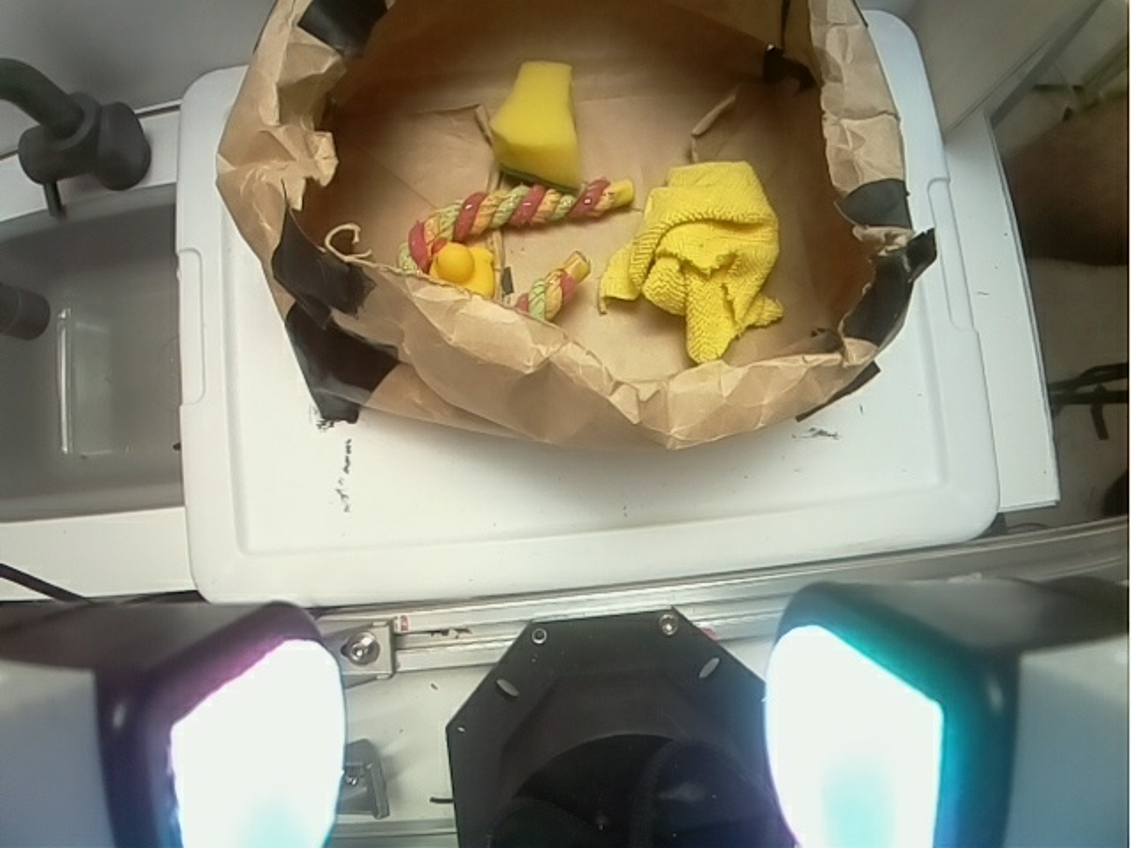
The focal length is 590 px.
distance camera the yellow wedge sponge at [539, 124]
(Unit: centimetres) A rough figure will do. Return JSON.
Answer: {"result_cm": 27}
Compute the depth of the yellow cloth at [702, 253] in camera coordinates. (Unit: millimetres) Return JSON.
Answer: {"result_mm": 256}
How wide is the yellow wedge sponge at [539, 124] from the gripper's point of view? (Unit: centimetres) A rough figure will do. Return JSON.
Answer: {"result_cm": 4}
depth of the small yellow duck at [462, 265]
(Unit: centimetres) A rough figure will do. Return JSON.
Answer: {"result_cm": 27}
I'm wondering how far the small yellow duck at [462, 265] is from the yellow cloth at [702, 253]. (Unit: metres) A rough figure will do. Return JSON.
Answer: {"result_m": 0.11}
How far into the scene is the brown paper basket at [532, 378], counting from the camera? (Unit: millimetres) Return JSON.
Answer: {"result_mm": 185}
